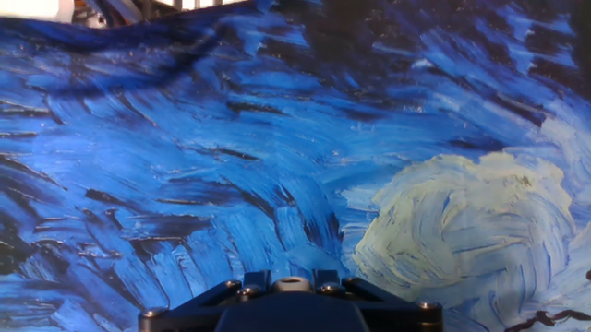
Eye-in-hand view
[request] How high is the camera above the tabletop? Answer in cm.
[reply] 41.2
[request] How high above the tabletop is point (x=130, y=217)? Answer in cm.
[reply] 0.0
